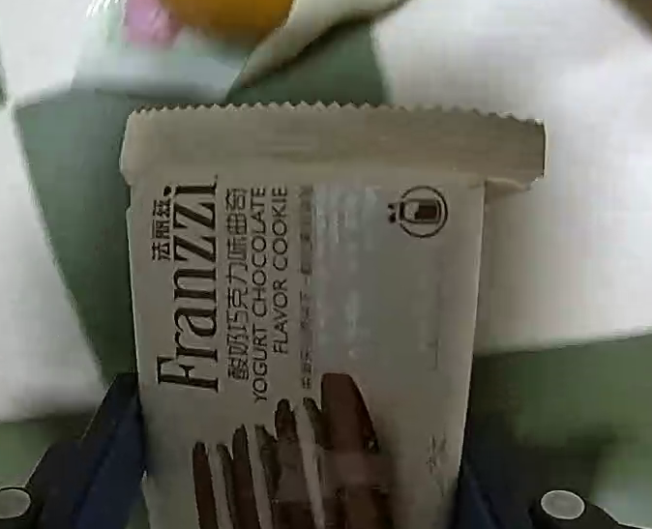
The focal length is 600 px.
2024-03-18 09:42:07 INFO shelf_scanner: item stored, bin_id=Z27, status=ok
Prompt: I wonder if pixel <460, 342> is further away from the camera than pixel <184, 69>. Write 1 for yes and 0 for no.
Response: 0

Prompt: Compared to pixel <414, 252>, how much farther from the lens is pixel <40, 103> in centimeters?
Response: 2.8 centimetres

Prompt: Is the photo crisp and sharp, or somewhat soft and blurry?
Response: The photo is somewhat soft and blurry, especially in the background.

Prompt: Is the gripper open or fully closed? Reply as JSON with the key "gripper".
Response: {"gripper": "open"}

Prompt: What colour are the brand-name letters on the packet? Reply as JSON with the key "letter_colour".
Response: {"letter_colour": "black"}

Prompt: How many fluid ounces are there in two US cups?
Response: Two US cups hold 16 US fluid ounces.

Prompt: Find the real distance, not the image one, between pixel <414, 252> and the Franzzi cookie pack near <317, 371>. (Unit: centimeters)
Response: 2.4 centimetres

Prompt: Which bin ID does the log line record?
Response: Bin Z27

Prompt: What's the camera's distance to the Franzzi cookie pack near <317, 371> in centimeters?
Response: 9.1 centimetres

